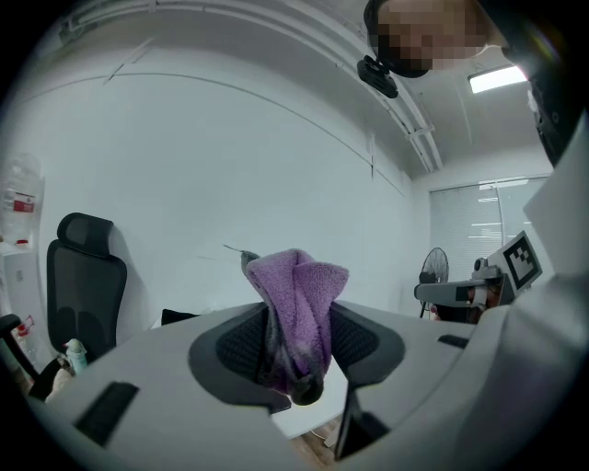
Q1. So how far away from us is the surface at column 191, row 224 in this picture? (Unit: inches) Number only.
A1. 22.2

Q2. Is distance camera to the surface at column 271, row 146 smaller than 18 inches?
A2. no

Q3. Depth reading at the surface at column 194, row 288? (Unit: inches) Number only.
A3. 22.0

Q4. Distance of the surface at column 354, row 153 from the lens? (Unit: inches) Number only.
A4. 44.7

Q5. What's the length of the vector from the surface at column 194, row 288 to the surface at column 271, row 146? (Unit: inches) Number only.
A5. 34.9

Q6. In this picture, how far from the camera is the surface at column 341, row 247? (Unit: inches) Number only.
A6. 39.8

